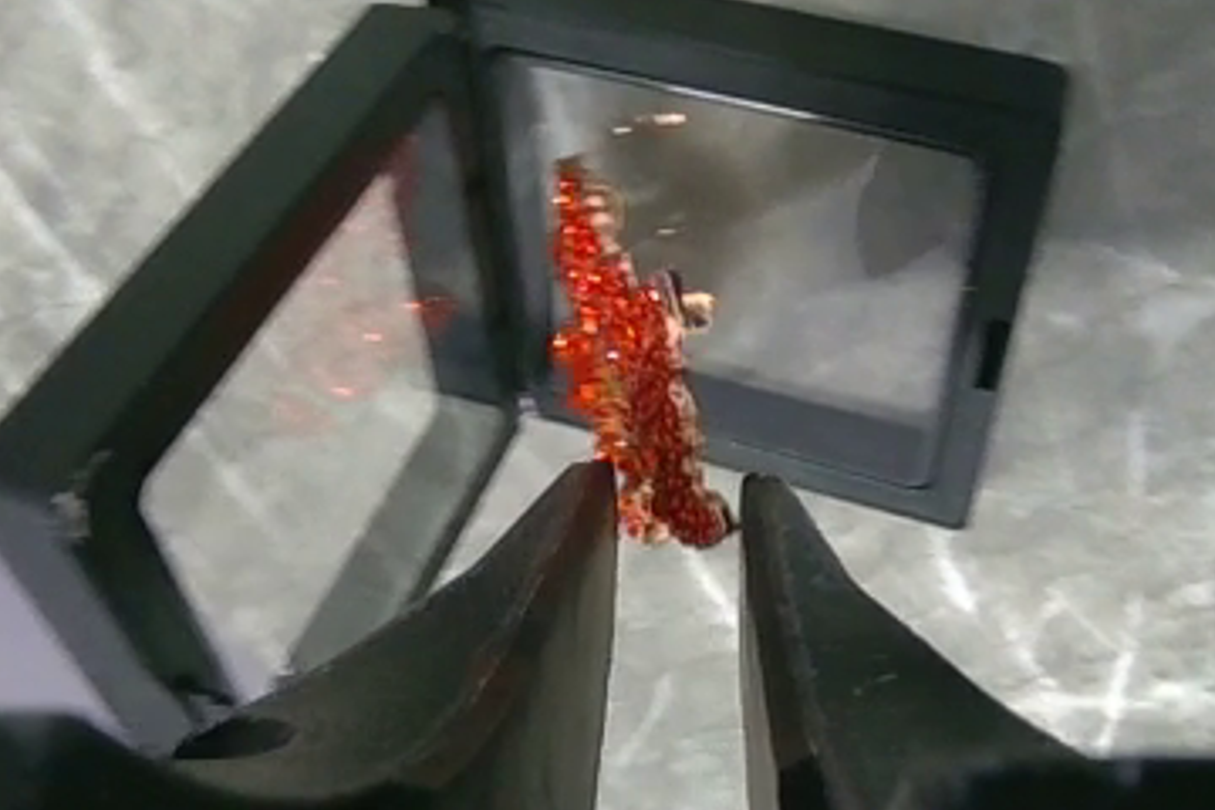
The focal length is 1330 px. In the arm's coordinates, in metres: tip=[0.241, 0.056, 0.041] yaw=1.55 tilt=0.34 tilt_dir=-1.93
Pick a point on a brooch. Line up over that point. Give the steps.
Brooch: at (615, 329)
Going straight down, the gripper lands at: (766, 309)
Offset right in the picture ≈ -0.010 m
Offset up in the picture ≈ 0.014 m
Picture right, in the arm's axes = (cos(yaw), sin(yaw)) = (cos(1.55), sin(1.55)) = (0.021, 1.000)
Picture up, in the arm's axes = (-sin(yaw), cos(yaw)) = (-1.000, 0.021)
Move = offset right × picture right + offset up × picture up = -0.010 × (0.021, 1.000) + 0.014 × (-1.000, 0.021) = (-0.014, -0.010) m
Goal = tip + move = (0.241, 0.056) + (-0.014, -0.010) = (0.227, 0.046) m
Length of the move = √((-0.014)² + (-0.010)²) = 0.017 m
Lined up already (within 0.02 m)? 0.017 < 0.02, so yes
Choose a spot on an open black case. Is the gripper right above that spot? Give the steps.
Open black case: at (737, 35)
Going straight down, the gripper lands at: (766, 309)
Offset right in the picture ≈ -0.003 m
Offset up in the picture ≈ 0.043 m
Picture right, in the arm's axes = (cos(yaw), sin(yaw)) = (cos(1.55), sin(1.55)) = (0.021, 1.000)
Picture up, in the arm's axes = (-sin(yaw), cos(yaw)) = (-1.000, 0.021)
Move = offset right × picture right + offset up × picture up = -0.003 × (0.021, 1.000) + 0.043 × (-1.000, 0.021) = (-0.043, -0.002) m
Goal = tip + move = (0.241, 0.056) + (-0.043, -0.002) = (0.198, 0.054) m
Length of the move = √((-0.043)² + (-0.002)²) = 0.043 m
Lined up (within 0.02 m)? 0.043 ≥ 0.02, so no
